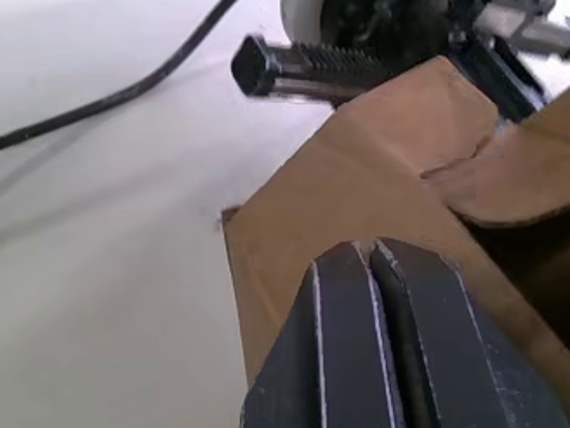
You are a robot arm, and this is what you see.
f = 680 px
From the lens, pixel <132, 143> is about 0.251 m away.
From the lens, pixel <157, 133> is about 0.253 m away.
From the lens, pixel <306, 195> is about 0.123 m away.
